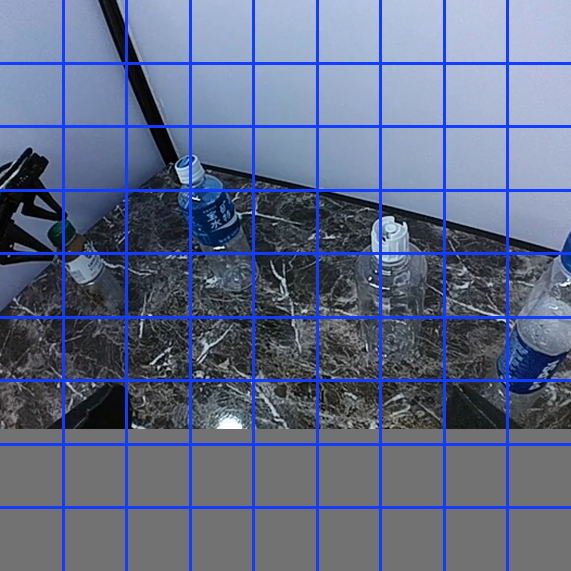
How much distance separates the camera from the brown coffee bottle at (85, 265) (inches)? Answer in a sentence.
Judging by eye, the brown coffee bottle at (85, 265) is 19.0 in from the camera.
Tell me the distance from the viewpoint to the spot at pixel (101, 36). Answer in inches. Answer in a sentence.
The estimated depth of the spot at pixel (101, 36) from the camera is 28.5 in.
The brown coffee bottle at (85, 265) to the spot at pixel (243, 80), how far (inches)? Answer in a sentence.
The 3D distance between the brown coffee bottle at (85, 265) and the spot at pixel (243, 80) comes to 16.4 in.
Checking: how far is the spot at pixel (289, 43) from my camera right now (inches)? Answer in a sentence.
From the lens, the spot at pixel (289, 43) is about 21.2 in away.
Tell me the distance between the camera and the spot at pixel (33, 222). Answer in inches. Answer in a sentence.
The distance from the camera to the spot at pixel (33, 222) is 26.9 in.
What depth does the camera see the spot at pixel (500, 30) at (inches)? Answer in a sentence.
The distance between the lens and the spot at pixel (500, 30) is 13.7 in.
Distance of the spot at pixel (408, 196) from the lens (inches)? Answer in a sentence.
The spot at pixel (408, 196) appears at a camera distance of 23.2 in.
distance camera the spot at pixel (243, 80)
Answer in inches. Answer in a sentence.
The spot at pixel (243, 80) is at a depth of 25.5 in.
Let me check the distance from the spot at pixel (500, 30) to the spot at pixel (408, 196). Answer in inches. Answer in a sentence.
The distance of the spot at pixel (500, 30) from the spot at pixel (408, 196) is about 12.1 in.
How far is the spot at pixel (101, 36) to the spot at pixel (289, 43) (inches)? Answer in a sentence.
The distance from the spot at pixel (101, 36) to the spot at pixel (289, 43) is 19.4 in.
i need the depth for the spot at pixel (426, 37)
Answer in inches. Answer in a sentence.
The picture puts the spot at pixel (426, 37) at a depth of 16.2 in.
